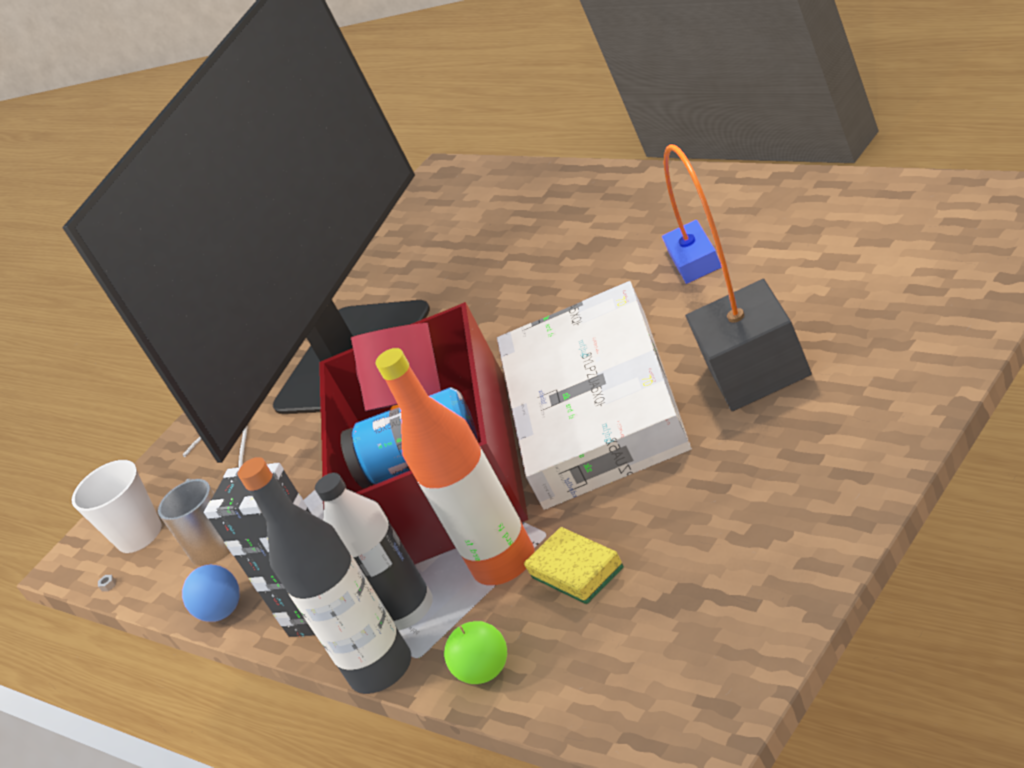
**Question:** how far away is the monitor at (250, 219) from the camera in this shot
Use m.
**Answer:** 2.3

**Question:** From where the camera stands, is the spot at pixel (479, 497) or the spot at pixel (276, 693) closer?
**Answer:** spot at pixel (479, 497)

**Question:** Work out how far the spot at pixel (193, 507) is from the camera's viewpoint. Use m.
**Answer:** 2.3

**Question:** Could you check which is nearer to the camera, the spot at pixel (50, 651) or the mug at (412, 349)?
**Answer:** mug at (412, 349)

